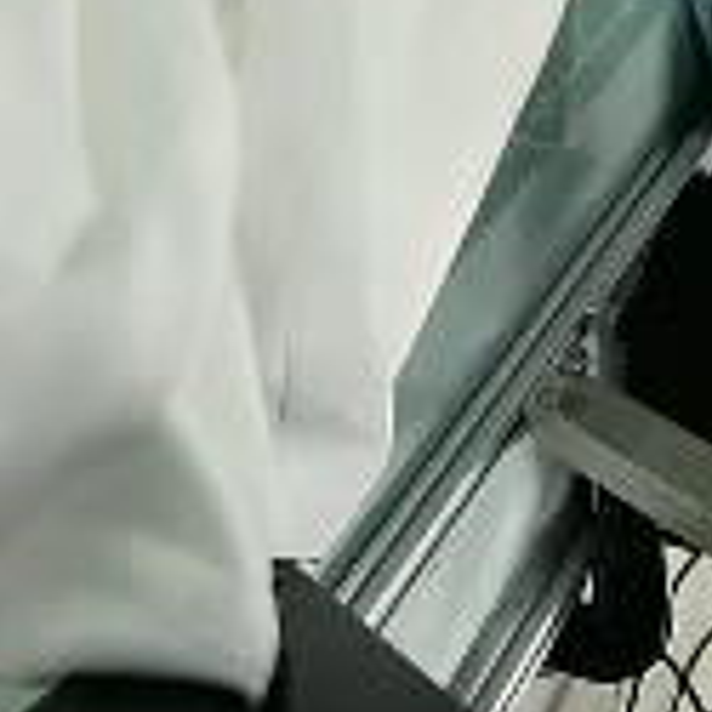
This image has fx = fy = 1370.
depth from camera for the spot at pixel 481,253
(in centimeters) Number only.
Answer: 43.7
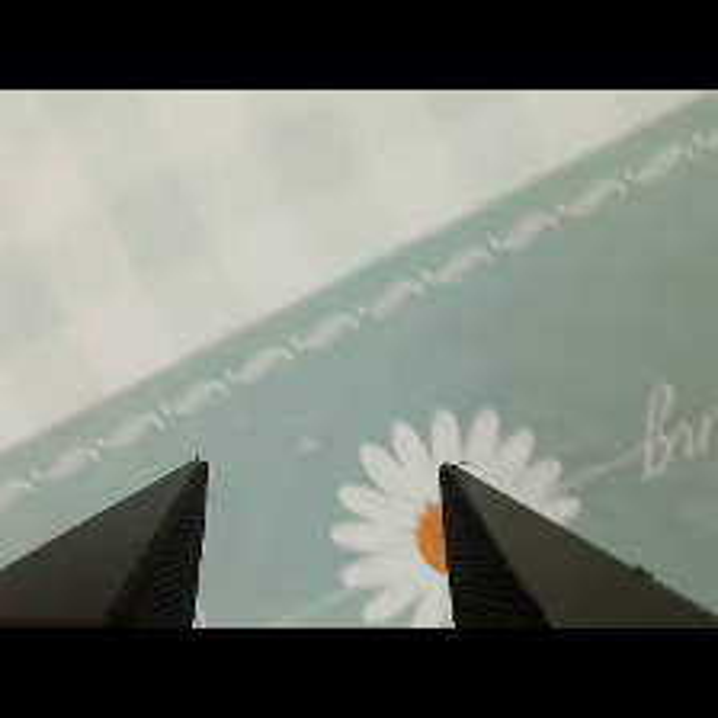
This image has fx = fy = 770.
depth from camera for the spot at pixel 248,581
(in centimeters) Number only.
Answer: 37.1
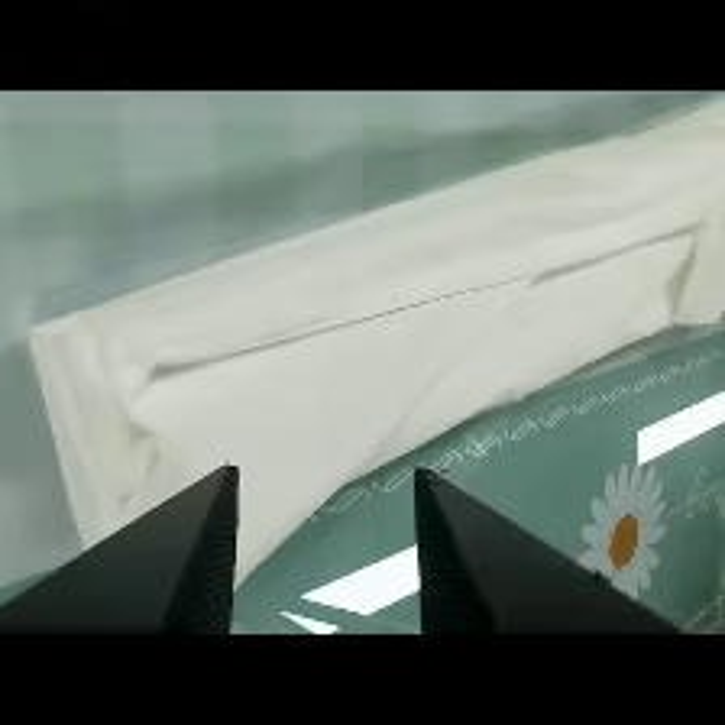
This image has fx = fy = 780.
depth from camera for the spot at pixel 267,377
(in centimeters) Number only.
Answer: 33.6
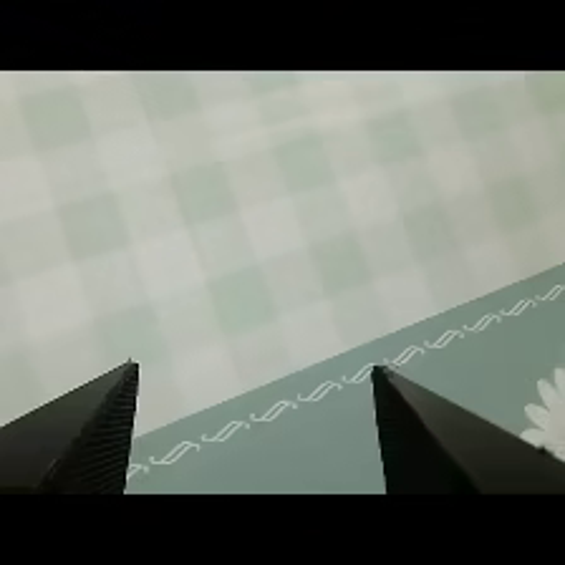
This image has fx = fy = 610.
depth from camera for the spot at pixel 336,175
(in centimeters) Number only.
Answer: 44.5
